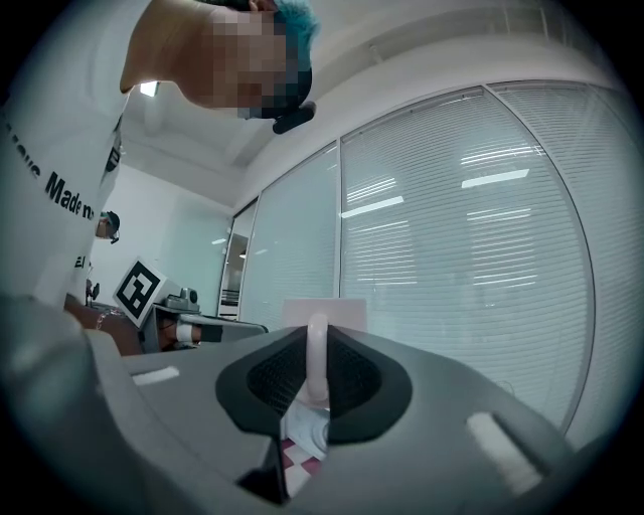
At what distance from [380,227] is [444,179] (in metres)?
0.370

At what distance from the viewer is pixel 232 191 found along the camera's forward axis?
99.98 inches

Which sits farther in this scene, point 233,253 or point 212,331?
point 233,253

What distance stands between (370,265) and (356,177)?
54.5 centimetres

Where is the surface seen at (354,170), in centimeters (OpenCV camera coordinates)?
(20.6, -53.3, 87.1)

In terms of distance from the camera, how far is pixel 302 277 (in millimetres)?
929

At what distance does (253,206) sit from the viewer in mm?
2045

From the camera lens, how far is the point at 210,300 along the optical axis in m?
2.047

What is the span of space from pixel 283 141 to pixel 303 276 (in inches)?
79.89

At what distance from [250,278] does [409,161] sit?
1572 millimetres

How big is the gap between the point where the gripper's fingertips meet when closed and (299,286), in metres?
0.844

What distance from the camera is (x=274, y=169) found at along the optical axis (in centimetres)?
170.9

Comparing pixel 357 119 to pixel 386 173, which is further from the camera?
pixel 357 119

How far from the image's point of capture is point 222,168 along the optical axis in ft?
7.927

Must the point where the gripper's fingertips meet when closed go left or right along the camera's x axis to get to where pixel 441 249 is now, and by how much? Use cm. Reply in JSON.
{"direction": "right", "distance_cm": 46.0}

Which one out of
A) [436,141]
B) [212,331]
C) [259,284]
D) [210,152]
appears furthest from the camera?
[210,152]

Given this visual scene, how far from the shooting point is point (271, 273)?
46.39 inches

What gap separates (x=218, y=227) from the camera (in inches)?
89.22

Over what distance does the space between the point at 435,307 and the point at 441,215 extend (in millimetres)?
360

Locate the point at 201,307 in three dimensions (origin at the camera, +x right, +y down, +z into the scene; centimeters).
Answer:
(-185.2, 80.5, 192.1)

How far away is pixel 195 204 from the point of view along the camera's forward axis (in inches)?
78.83

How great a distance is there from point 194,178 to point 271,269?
2459 millimetres

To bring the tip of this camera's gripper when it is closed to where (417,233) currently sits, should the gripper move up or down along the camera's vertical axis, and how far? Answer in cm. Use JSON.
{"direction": "up", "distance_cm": 14.1}

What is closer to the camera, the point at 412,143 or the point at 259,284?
the point at 412,143

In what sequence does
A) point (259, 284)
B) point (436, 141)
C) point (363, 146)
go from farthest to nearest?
1. point (259, 284)
2. point (363, 146)
3. point (436, 141)

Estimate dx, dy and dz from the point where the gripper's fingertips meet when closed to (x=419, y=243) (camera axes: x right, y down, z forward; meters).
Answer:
(0.399, -0.099, 0.444)

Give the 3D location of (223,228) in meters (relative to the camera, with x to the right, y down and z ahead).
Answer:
(-1.677, -0.453, 2.325)
